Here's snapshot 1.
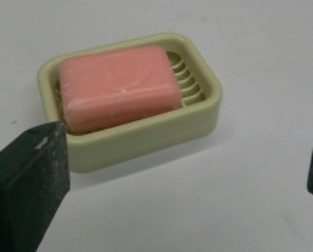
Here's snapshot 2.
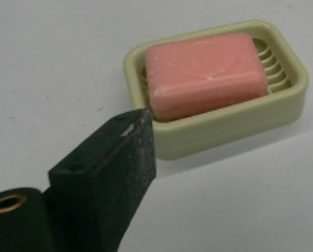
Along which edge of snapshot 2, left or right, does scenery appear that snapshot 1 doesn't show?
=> left
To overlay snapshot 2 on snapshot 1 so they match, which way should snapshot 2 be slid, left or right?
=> left
